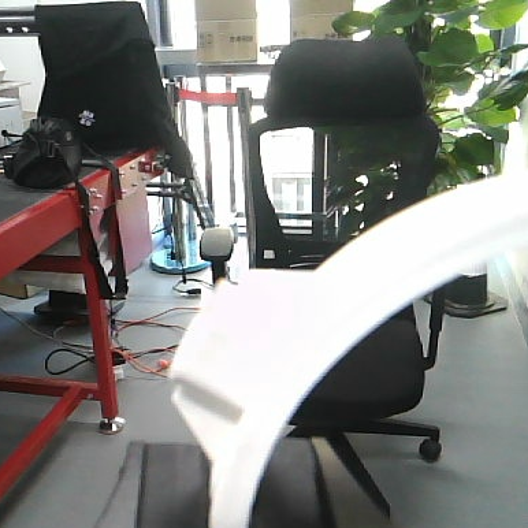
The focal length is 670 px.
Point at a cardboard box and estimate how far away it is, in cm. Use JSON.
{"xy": [222, 40], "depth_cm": 275.9}
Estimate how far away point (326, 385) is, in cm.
147.1
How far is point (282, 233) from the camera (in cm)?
181.0
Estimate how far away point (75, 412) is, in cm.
215.7
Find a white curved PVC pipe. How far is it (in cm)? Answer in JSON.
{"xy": [268, 334], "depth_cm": 9.5}
